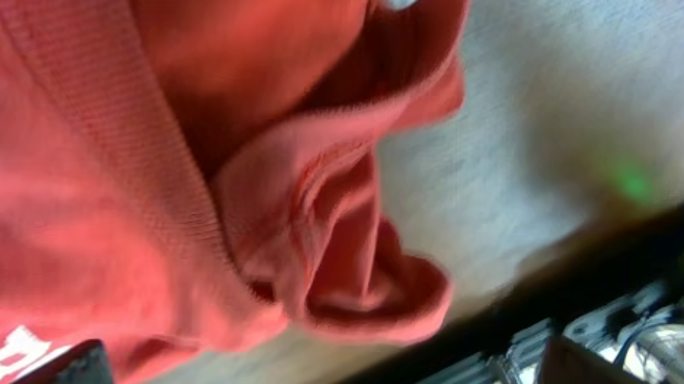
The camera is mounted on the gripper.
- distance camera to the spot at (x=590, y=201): 0.25 metres.
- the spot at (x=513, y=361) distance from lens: 0.29 metres.
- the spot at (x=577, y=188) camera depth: 0.24 metres.
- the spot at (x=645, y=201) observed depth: 0.27 metres.
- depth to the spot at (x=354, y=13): 0.12 metres.
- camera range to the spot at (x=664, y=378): 0.31 metres.
